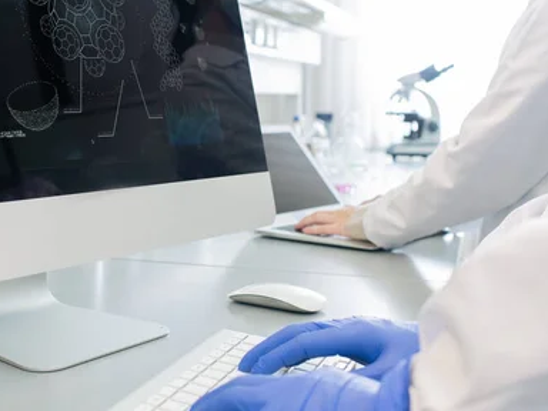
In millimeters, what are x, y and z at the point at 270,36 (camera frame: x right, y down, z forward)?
(-18, -800, 3062)

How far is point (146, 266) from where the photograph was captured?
3.59ft

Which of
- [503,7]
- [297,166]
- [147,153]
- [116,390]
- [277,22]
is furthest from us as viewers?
[503,7]

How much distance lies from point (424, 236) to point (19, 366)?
893 mm

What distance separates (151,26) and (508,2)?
3.24 metres

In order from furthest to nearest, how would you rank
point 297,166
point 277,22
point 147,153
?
point 277,22 > point 297,166 > point 147,153

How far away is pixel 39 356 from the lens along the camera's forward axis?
2.11 feet

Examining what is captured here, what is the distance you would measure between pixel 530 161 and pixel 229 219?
0.64m

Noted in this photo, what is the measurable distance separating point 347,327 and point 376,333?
28 mm

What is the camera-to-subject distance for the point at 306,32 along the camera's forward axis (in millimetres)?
3673

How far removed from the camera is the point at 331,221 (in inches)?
54.7

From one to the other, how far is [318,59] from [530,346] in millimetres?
3644

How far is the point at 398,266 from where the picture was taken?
3.90 feet

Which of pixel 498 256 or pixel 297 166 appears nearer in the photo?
pixel 498 256

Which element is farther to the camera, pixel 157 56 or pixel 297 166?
pixel 297 166

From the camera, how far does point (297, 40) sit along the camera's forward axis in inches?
138

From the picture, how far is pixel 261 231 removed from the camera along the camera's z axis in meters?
1.40

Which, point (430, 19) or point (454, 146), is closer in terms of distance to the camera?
point (454, 146)

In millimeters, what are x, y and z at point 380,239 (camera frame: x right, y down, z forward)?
(207, 65, 1286)

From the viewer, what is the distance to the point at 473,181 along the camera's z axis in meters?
1.24

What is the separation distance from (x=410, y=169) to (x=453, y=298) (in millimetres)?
2420

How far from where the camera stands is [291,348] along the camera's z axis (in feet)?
1.94

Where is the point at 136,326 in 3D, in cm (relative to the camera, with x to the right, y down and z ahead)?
(-16, 14, 75)
